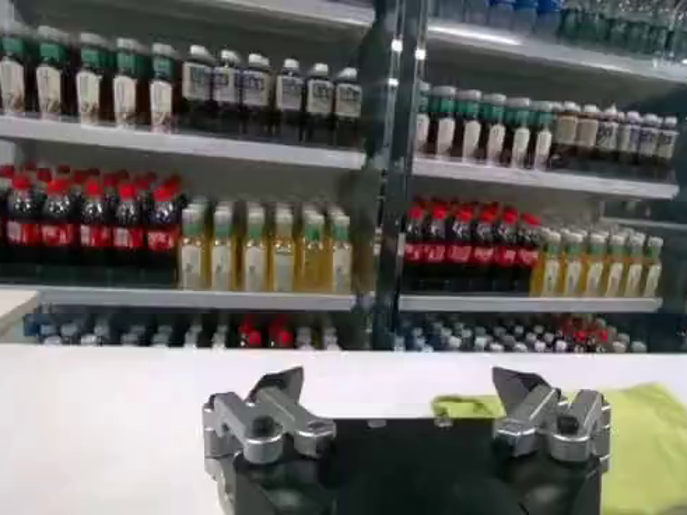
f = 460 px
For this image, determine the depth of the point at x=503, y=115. 1.25 m
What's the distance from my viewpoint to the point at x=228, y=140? 1.07 m
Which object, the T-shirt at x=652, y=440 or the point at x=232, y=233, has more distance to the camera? The point at x=232, y=233
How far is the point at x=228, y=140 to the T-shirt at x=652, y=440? 0.96 m
